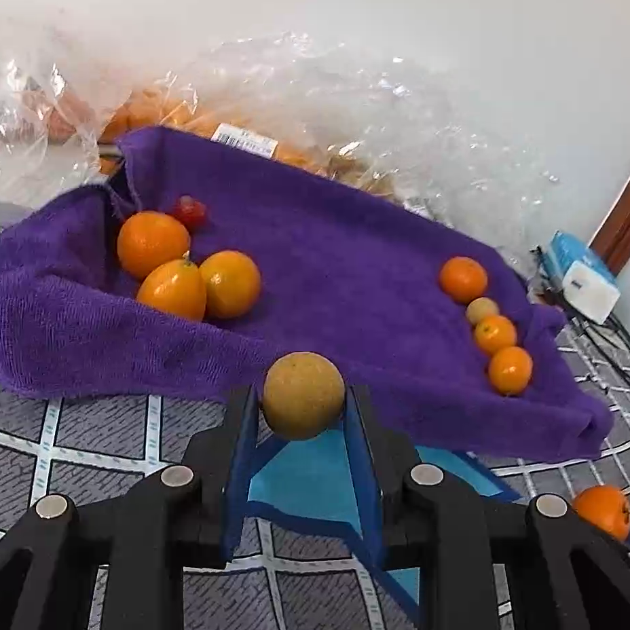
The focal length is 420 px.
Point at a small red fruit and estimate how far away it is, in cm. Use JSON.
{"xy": [191, 211], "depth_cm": 24.8}
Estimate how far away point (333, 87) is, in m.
0.39
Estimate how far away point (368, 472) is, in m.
0.08
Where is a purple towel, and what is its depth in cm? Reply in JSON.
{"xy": [307, 281], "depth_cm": 26.5}
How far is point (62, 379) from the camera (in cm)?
13.8
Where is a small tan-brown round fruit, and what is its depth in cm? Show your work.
Location: (303, 394)
Edges: (303, 352), (303, 439)
Size in pixels = 439 - 352 = 87 px
True size ≈ 2.5 cm
Distance = focal length × true size / size in pixels = 420 × 2.5 / 87 = 12.1 cm
